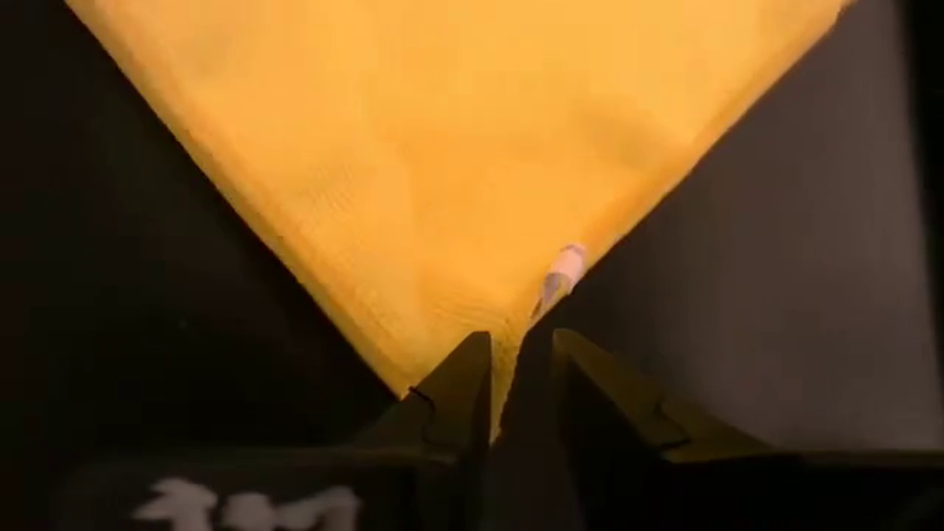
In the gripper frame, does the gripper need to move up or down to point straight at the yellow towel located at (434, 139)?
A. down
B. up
B
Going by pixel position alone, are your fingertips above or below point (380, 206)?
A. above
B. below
B
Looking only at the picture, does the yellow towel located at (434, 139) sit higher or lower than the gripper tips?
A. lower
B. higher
B
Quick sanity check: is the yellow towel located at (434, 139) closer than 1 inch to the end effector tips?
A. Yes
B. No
B
